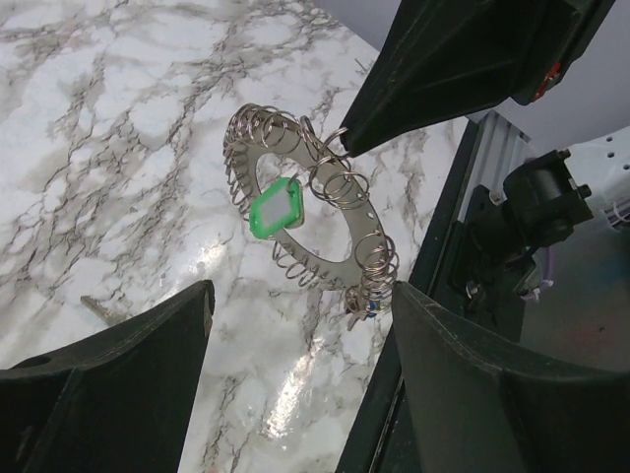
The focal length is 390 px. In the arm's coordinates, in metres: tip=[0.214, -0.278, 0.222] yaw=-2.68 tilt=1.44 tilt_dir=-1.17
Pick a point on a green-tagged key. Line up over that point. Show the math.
Green-tagged key: at (274, 209)
Where the gripper would land: (214, 387)
Error right in the image ≈ -0.008 m (measured in the arm's xy plane; from this camera angle, the point appears right of the landing spot)
Error up in the image ≈ 0.049 m
Image right, in the arm's axes = (cos(yaw), sin(yaw)) = (cos(-2.68), sin(-2.68)) = (-0.895, -0.445)
Image up, in the arm's axes = (-sin(yaw), cos(yaw)) = (0.445, -0.895)
Move = error right × image right + error up × image up = -0.008 × (-0.895, -0.445) + 0.049 × (0.445, -0.895) = (0.029, -0.040) m
Goal = tip + move = (0.214, -0.278) + (0.029, -0.040) = (0.243, -0.318) m
Distance to move = √(0.029² + (-0.040)²) = 0.049 m
Lined up to begin with (within 0.02 m)? 0.049 ≥ 0.02, so no
